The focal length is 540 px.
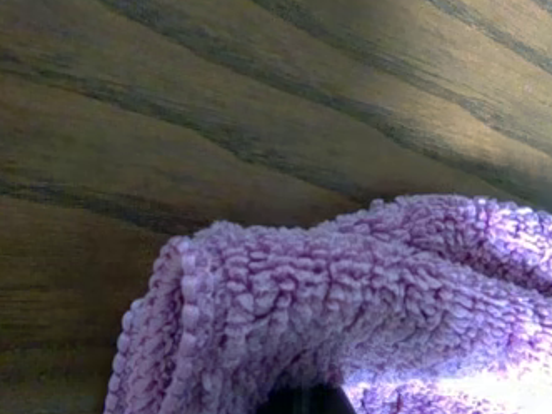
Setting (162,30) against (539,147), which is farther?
(539,147)

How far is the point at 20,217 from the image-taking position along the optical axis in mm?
70

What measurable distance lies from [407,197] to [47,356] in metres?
0.07

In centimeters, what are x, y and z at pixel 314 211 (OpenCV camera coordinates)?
(0.7, 0.1, 9.5)

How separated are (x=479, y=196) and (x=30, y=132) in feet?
0.30

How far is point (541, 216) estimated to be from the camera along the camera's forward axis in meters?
0.12

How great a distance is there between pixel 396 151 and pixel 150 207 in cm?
4.9

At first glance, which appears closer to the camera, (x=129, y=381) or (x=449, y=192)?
(x=129, y=381)

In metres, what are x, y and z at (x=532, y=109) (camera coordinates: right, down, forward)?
(0.060, -0.023, 0.124)

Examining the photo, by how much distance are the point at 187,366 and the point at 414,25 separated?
2.80 inches

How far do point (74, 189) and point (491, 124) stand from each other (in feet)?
0.29

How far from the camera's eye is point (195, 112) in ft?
0.26

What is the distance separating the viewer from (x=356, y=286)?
85 mm

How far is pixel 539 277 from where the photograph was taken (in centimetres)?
11.8

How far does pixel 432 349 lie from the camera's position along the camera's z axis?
97 mm

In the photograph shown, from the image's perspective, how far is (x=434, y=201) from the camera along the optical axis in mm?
107

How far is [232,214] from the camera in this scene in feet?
0.28

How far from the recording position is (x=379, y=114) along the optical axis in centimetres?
9.9

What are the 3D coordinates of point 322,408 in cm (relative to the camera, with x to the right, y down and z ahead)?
(0.7, 3.0, 8.0)

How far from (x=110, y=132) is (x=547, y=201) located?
4.36 inches

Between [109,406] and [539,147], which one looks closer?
[109,406]
